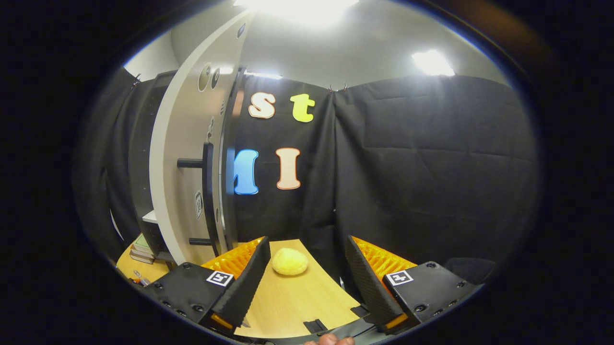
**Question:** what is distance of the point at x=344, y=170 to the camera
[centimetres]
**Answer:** 96.2 centimetres.

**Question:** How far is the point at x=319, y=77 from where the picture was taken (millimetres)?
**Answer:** 1132 millimetres.

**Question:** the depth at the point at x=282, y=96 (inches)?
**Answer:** 39.1 inches.

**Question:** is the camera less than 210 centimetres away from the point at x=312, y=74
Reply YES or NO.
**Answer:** YES.

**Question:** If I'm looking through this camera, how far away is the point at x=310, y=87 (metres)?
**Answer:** 1.095 metres.

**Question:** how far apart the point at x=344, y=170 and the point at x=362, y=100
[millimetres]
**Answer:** 582 millimetres.

